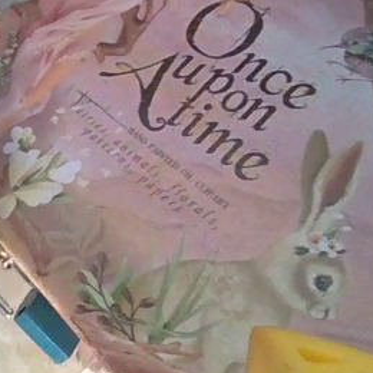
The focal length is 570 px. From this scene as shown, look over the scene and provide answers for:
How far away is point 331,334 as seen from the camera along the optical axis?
0.501ft

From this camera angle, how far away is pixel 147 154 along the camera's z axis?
188 mm

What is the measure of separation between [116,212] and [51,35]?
0.086m

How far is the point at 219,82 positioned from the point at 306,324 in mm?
83

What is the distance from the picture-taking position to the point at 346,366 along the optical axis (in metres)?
0.081

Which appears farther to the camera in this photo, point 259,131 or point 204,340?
point 259,131

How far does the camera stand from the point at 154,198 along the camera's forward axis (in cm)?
18.1

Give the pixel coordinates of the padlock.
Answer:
(45, 324)

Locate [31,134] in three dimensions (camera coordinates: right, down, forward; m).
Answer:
(-0.057, -0.019, 0.202)

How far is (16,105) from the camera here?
0.210 meters

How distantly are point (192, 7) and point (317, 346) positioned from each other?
0.498ft

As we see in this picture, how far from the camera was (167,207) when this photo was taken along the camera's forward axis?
17.8 cm

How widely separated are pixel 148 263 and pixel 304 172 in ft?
0.175

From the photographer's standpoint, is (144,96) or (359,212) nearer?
(359,212)

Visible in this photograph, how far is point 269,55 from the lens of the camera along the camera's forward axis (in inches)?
7.61

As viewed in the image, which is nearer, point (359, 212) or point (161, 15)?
point (359, 212)

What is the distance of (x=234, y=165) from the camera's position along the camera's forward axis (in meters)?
0.179

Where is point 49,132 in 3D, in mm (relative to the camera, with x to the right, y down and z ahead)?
(-50, -20, 201)
